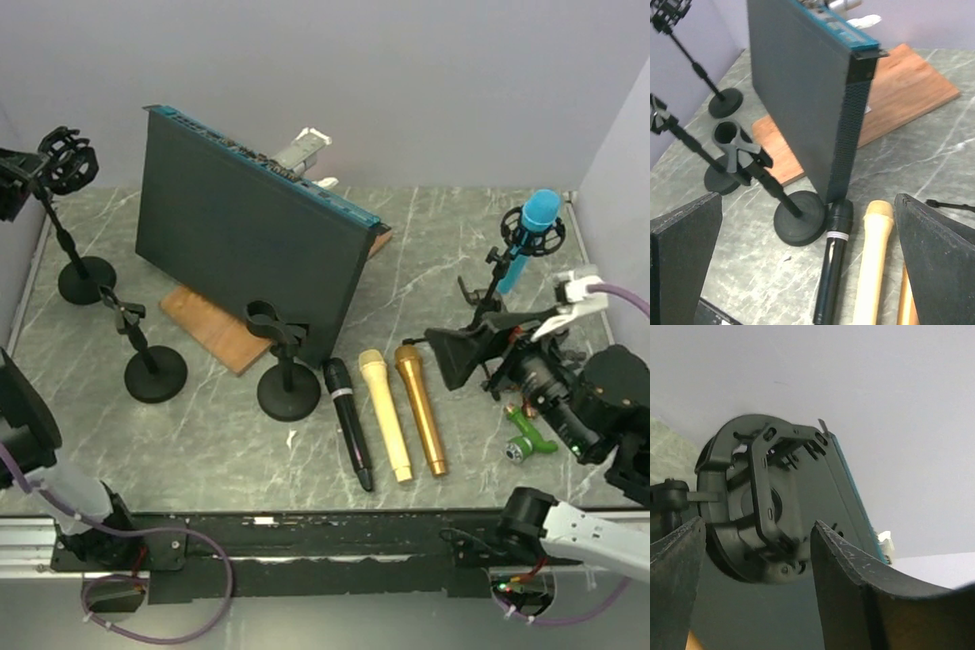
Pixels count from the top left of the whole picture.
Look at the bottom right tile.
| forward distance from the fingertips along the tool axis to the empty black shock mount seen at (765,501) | 1.3 centimetres |
